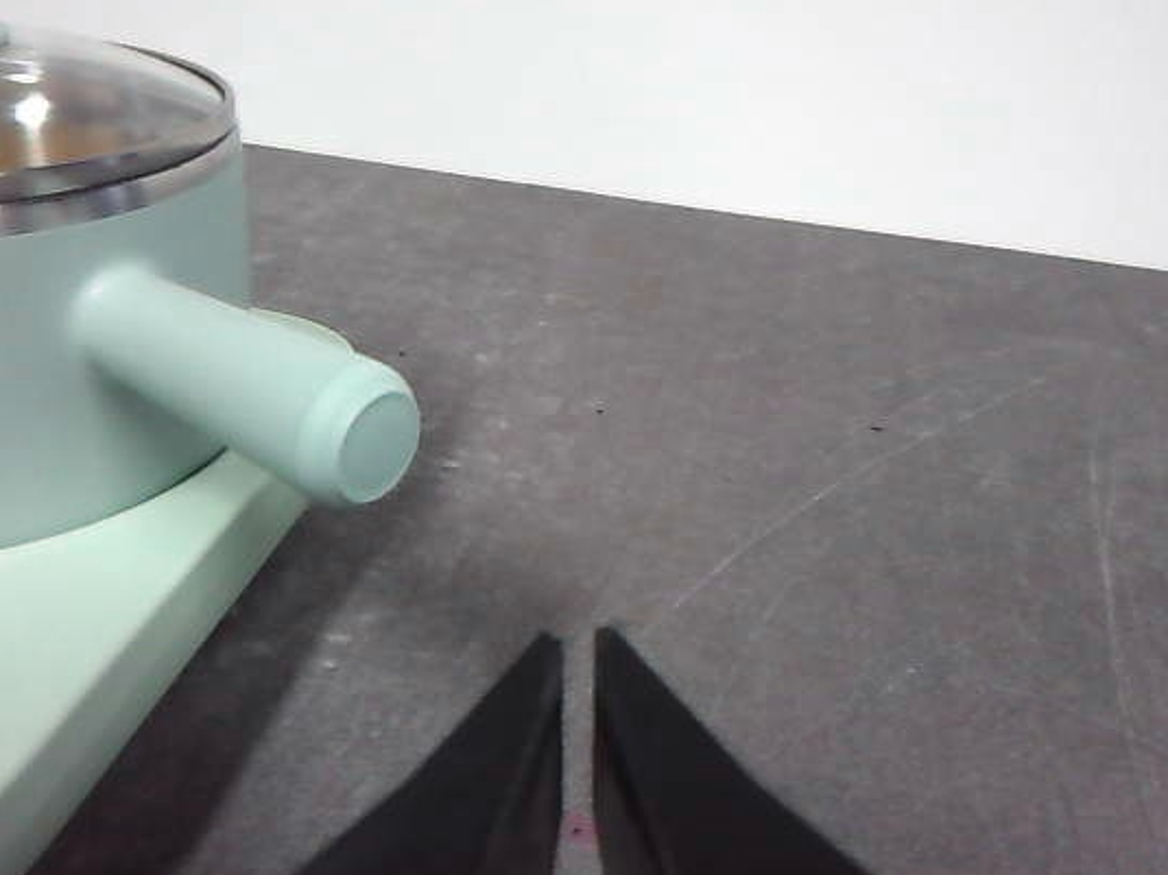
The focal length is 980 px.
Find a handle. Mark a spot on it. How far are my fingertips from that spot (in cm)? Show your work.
Where the fingertips would meet: at (581, 664), depth ≈ 12.3 cm
Handle: at (317, 411), depth ≈ 19.3 cm
Ahead = object depth - fingertip depth = 19.3 - 12.3 = 7.0 cm
Right of the fingertips ≈ -5.1 cm
Down from the fingertips ≈ -3.3 cm
Straight-line distance = √(ahead² + right² + down²) = √(7.0² + (-5.1)² + (-3.3)²) = 9.3 cm
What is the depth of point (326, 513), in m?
0.362
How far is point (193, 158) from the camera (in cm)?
24.6
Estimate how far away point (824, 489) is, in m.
0.405
